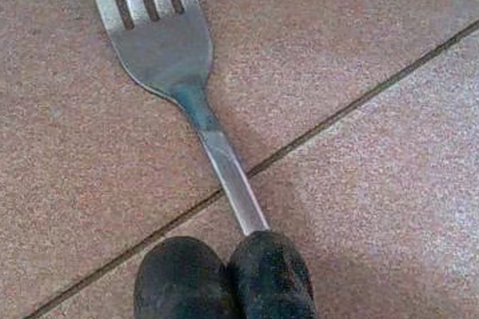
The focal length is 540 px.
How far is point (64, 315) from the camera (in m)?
0.11
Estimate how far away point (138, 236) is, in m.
0.11
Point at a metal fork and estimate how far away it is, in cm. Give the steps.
Location: (164, 51)
Opposite edges: (134, 81), (212, 55)
Apparent span = sqrt((212 - 134)^2 + (81 - 55)^2) = 82 px
True span ≈ 1.9 cm
Distance = focal length * true span / apparent span = 540 * 1.9 / 82 = 12.5 cm
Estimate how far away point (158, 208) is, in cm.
11.3
